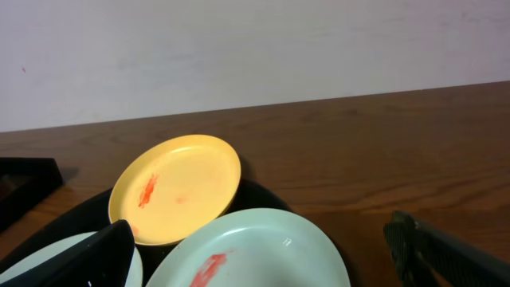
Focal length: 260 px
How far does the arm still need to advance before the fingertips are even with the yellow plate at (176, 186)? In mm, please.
234 millimeters
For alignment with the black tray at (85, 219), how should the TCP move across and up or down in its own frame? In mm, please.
left by 236 millimeters and down by 177 millimeters
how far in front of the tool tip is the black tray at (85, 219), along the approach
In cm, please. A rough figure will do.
21 centimeters
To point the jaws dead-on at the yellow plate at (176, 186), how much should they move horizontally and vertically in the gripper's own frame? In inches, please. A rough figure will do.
left by 4 inches and down by 5 inches
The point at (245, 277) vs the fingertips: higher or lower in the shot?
lower
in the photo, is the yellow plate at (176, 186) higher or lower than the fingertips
higher
